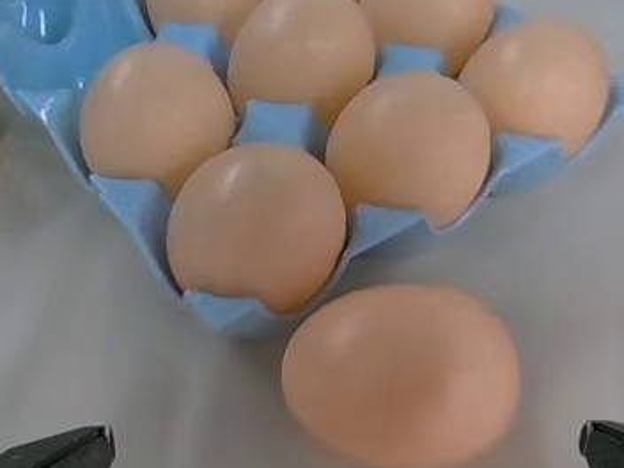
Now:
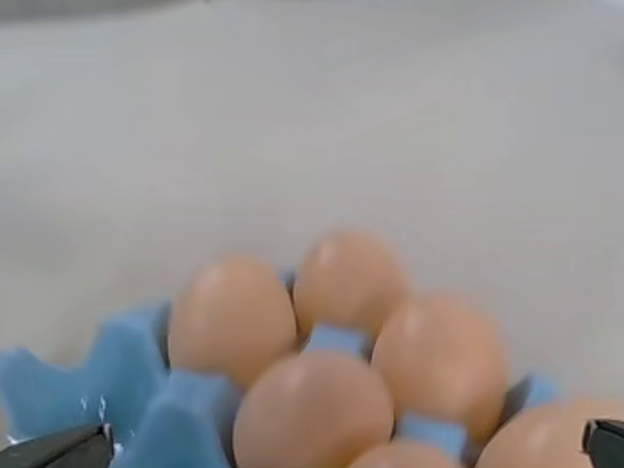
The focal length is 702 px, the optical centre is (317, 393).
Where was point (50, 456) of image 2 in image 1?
on the gripper
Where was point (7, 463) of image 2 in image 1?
on the gripper
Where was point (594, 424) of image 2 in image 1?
on the gripper
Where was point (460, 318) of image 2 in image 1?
out of view
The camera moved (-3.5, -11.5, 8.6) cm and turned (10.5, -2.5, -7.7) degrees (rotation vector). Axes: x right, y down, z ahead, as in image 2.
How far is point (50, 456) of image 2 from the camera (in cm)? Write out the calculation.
Match in image 1: it moves with the camera, so can't triangulate
Depth by eye ≈ 8.3 cm
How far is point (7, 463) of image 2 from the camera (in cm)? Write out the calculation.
Match in image 1: it moves with the camera, so can't triangulate
Depth by eye ≈ 7.9 cm
